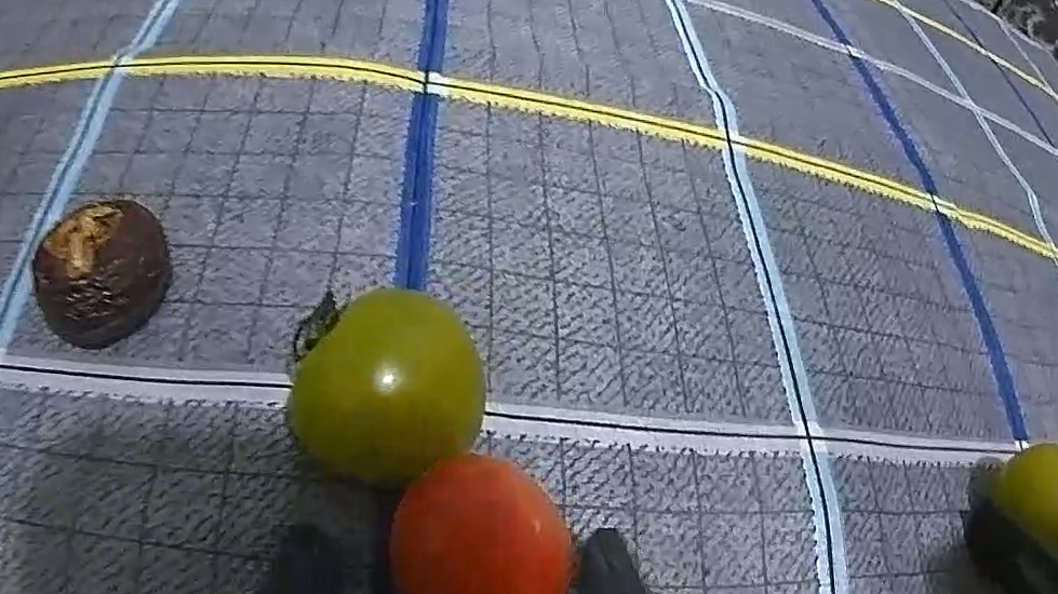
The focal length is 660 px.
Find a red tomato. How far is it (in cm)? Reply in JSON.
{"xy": [482, 552], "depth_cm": 10.2}
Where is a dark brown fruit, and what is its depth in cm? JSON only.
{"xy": [104, 269], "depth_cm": 12.9}
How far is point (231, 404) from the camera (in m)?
0.14
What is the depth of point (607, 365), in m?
0.16
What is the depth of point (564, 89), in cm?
20.6
